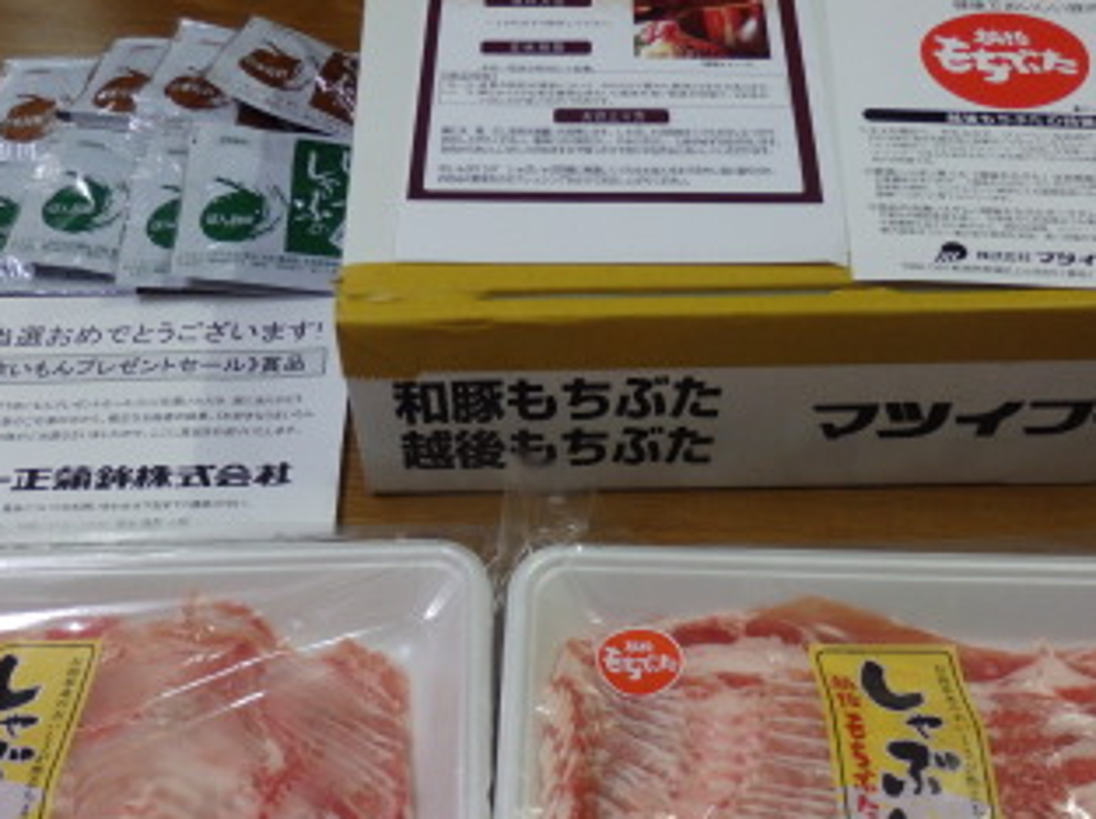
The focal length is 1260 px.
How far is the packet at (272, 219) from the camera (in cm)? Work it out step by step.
Endpoints: (179, 209), (346, 209)
Physical size ≈ 7.1 cm
Size in pixels = 346 - 179 = 167 px
Depth = focal length * physical size / size in pixels = 1260 * 7.1 / 167 = 53.6 cm
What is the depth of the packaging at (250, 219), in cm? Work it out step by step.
Endpoints: (179, 208), (346, 208)
Physical size ≈ 7.1 cm
Size in pixels = 346 - 179 = 167 px
Depth = focal length * physical size / size in pixels = 1260 * 7.1 / 167 = 53.6 cm
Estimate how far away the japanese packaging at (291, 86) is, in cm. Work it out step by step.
Endpoints: (210, 67), (353, 124)
Physical size ≈ 6.9 cm
Size in pixels = sqrt((353 - 210)^2 + (124 - 67)^2) = 154 px
Depth = focal length * physical size / size in pixels = 1260 * 6.9 / 154 = 56.5 cm
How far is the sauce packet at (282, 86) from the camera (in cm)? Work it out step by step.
Endpoints: (210, 67), (353, 126)
Physical size ≈ 7.0 cm
Size in pixels = sqrt((353 - 210)^2 + (126 - 67)^2) = 155 px
Depth = focal length * physical size / size in pixels = 1260 * 7.0 / 155 = 56.9 cm
